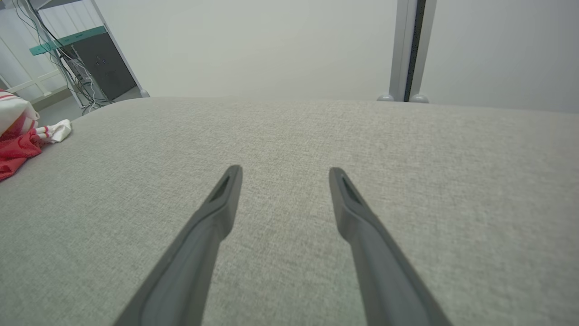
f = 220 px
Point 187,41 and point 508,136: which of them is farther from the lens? Point 187,41.
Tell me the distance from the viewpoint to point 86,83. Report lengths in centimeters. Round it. Approx. 162 cm.
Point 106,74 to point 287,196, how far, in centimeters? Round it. Approx. 216 cm.
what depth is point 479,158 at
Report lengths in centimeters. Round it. Approx. 15 cm.
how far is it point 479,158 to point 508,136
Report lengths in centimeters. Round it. Approx. 5 cm.
